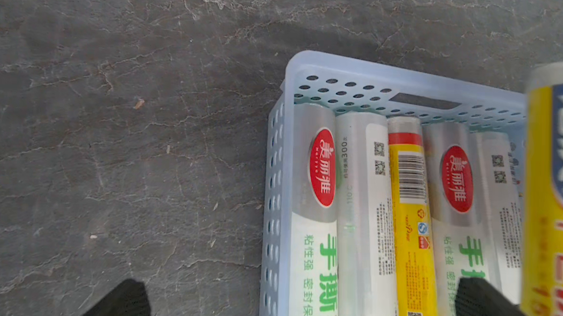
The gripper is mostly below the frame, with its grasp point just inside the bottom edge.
Q: State the lateral offset of the yellow basket roll seen at (412, 237) with respect to the gripper tips. Measure in m. Round it.
A: Approximately 0.09m to the right.
Q: How far forward, along the gripper's axis, is the yellow basket roll seen at (412, 237) from the tips of the jaws? Measure in m. Round it.
A: 0.12m along the approach axis.
Q: Is the closest approach of the TCP's axis to the white roll seen at (319, 237) within 0.04m? Yes or no?
A: No.
